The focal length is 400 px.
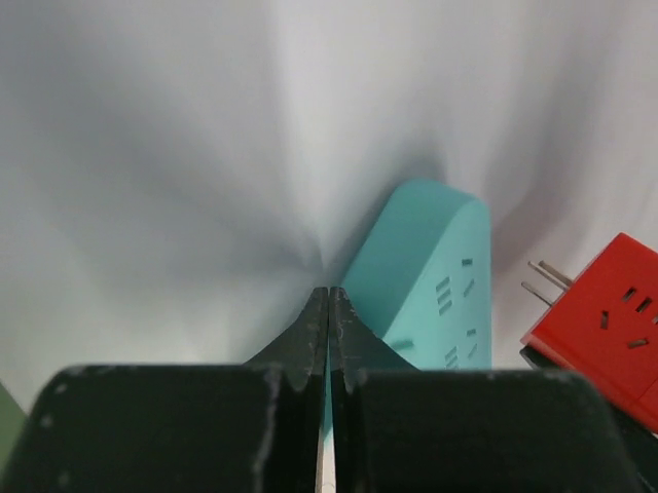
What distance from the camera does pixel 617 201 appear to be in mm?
240

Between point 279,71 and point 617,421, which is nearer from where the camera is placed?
point 279,71

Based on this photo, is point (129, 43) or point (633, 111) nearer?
point (129, 43)

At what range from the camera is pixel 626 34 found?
177 mm

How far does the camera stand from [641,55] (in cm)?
18.8

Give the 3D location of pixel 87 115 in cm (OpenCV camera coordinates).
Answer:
(-6.4, -3.5, 10.4)

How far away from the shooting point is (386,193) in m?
0.16

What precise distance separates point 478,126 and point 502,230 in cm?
6.3

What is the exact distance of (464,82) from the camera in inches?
5.93

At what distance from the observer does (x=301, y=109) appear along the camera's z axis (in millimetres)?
128

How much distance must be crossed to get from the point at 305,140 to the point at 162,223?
0.175ft

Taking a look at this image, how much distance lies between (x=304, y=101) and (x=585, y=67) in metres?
0.13

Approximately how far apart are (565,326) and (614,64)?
0.12 m

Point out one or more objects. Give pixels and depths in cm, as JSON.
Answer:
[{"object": "teal power strip", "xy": [432, 277], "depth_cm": 14.0}]

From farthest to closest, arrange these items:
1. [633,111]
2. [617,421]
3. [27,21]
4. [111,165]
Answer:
[633,111] → [617,421] → [111,165] → [27,21]

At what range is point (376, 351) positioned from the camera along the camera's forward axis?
87mm

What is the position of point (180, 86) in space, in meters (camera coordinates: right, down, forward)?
(-0.042, -0.045, 0.110)

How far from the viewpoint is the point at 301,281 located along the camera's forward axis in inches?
6.34
